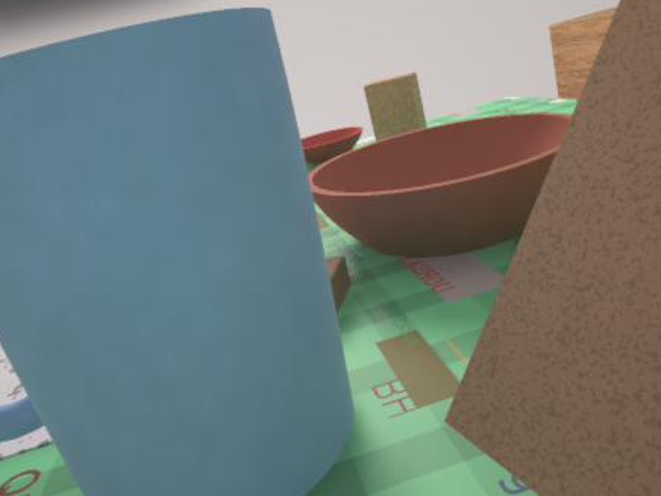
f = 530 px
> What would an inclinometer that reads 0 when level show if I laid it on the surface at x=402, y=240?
53 degrees
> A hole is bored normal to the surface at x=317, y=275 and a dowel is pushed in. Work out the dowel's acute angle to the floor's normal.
87 degrees
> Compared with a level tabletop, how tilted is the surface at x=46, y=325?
87 degrees
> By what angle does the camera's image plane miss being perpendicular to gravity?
70 degrees
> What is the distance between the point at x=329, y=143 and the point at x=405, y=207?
305 mm
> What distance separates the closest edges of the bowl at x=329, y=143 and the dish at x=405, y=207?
175 mm
